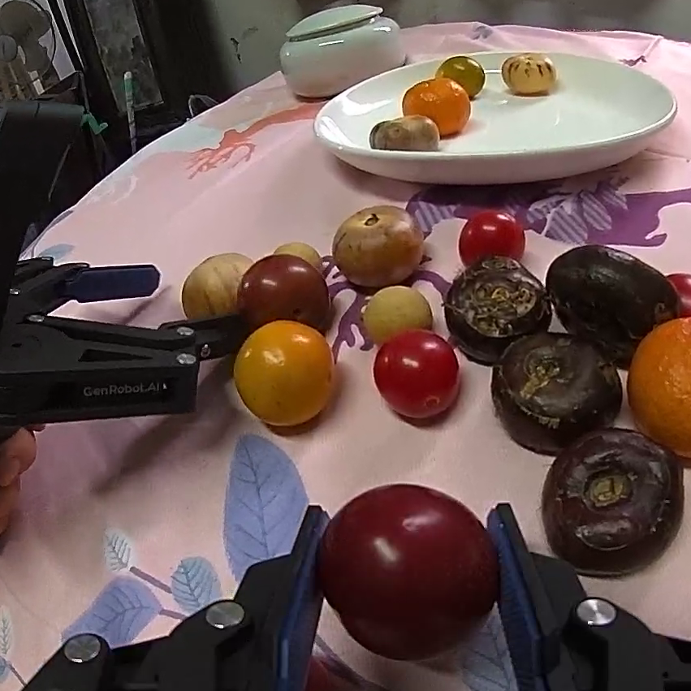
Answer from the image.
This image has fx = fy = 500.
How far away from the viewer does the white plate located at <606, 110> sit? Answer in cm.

Roughly 31.4 centimeters.

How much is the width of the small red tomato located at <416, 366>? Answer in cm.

2.8 centimeters wide.

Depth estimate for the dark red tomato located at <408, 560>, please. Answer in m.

Around 0.094 meters.

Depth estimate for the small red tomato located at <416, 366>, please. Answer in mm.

It's roughly 164 millimeters from the lens.

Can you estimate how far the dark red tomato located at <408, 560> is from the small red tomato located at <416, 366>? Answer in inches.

The distance is about 3.2 inches.

